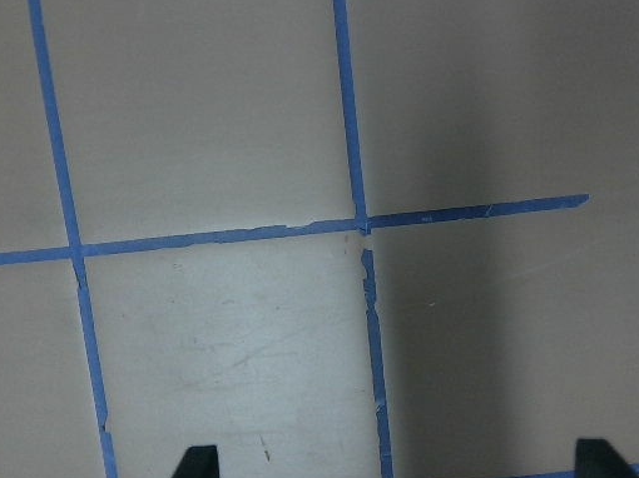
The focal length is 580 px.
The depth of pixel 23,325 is 51.1 cm.
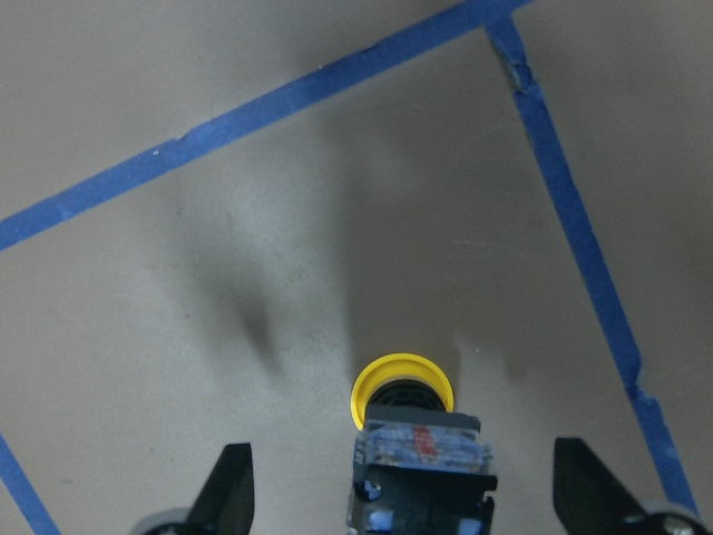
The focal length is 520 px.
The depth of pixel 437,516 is 13.9 cm.
